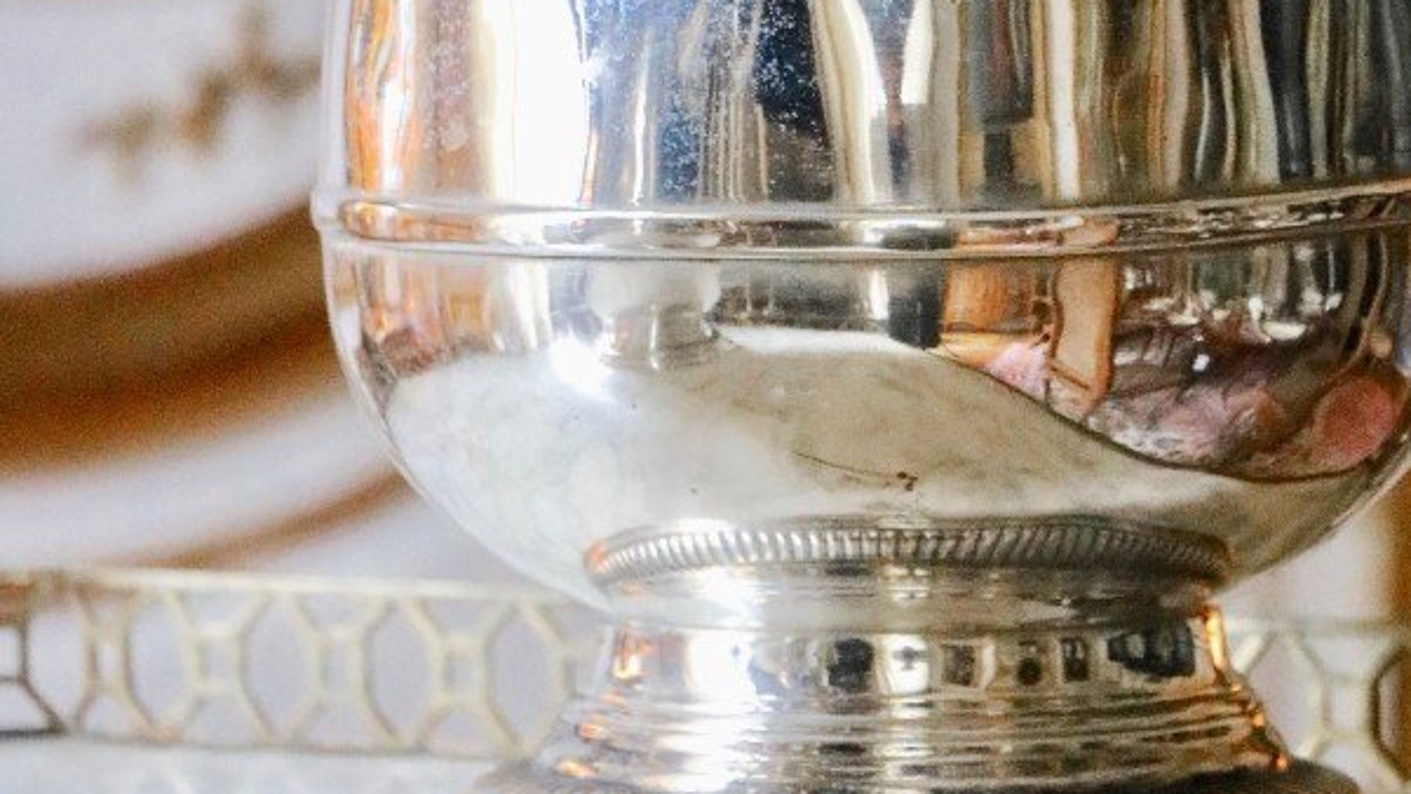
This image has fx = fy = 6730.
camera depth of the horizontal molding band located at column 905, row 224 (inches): 38.5
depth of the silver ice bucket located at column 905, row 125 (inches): 38.6
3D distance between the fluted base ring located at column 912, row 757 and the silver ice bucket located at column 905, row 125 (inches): 3.9
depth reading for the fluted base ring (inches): 39.7
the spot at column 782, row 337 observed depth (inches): 38.7
